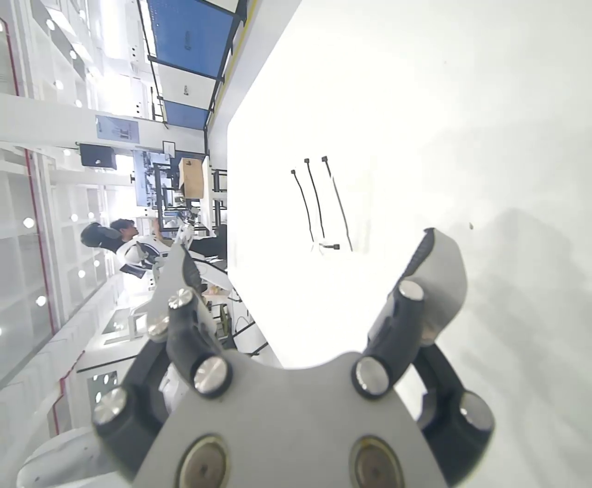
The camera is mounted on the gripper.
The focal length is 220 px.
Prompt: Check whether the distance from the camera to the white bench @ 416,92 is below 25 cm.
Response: yes

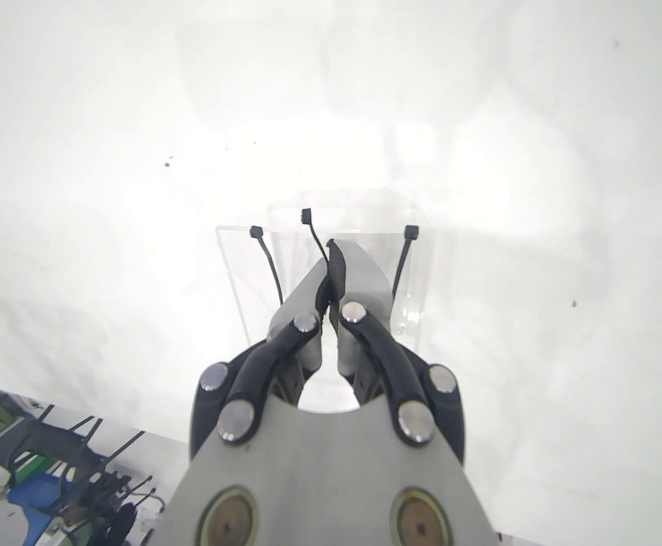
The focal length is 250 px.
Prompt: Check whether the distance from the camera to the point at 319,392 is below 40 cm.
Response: yes

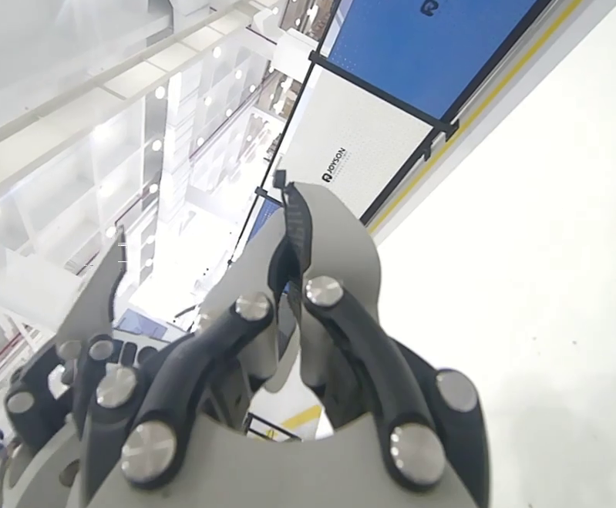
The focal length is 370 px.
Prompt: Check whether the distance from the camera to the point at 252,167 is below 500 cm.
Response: no

